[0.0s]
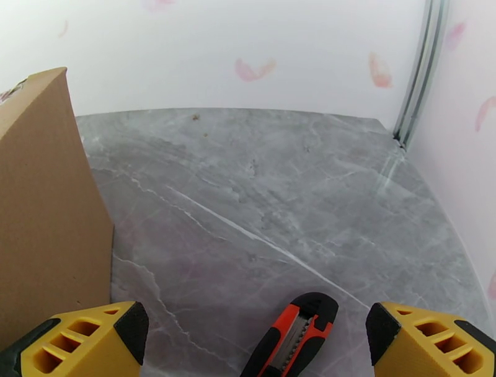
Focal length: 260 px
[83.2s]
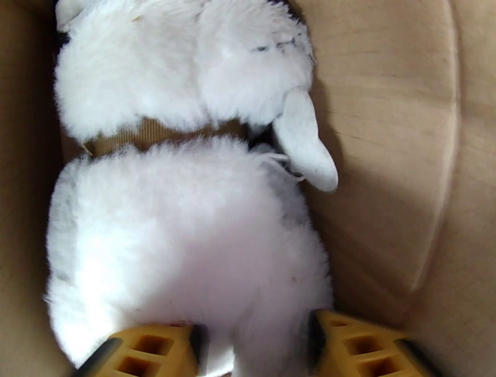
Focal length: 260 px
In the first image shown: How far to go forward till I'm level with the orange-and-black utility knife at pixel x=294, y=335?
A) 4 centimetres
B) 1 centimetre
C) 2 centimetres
A
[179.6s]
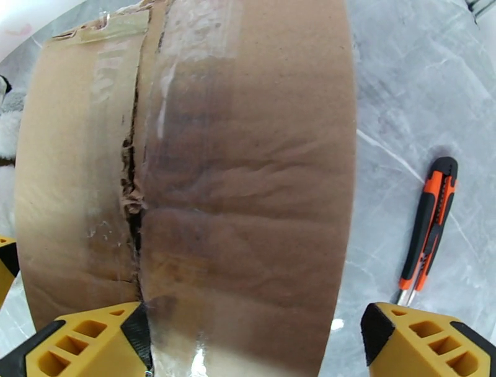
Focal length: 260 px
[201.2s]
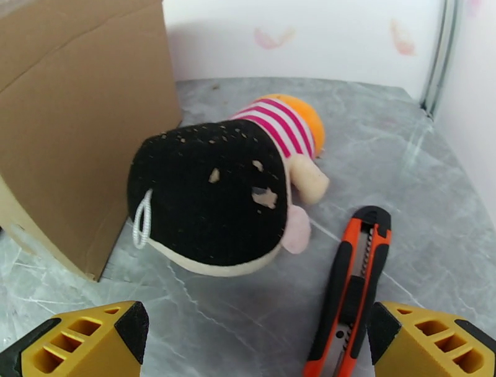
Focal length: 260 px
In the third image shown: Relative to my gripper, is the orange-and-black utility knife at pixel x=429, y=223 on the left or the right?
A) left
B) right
B
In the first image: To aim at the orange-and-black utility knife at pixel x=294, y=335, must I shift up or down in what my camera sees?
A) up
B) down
B
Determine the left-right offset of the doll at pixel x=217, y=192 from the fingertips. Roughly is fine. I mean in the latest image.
Left by 2 centimetres.
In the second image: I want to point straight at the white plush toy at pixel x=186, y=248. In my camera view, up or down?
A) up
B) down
A
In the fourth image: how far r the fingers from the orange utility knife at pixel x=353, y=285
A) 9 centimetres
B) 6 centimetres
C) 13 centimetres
A
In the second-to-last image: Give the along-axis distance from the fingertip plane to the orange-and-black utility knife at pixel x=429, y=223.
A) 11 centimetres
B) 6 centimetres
A
